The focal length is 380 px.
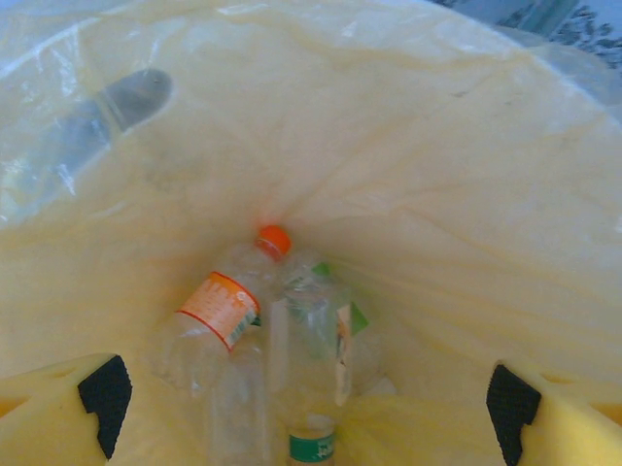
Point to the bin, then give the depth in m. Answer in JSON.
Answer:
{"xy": [447, 193], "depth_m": 0.225}

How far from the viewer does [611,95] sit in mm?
147

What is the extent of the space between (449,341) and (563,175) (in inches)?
5.59

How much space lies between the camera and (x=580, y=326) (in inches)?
6.73

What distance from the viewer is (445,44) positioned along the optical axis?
162 mm

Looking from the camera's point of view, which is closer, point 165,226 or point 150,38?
point 150,38

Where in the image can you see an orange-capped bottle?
(219, 311)

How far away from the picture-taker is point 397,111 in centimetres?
20.1

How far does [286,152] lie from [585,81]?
0.15 meters

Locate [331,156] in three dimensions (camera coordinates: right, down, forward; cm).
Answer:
(1.7, -4.9, 23.6)

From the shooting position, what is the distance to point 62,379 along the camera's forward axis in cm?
7.6

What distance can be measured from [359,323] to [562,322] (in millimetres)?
173

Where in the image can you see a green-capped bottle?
(311, 359)

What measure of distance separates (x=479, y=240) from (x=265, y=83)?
14.8 cm

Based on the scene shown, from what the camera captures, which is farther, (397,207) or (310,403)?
(310,403)

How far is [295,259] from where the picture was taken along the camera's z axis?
0.32 metres

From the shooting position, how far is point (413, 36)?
16.4 centimetres

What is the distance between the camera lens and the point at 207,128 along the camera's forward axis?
200mm

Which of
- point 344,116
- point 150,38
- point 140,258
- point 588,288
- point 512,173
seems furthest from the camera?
point 140,258

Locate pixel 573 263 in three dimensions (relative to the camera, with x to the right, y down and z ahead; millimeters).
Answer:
(122, 12, 172)
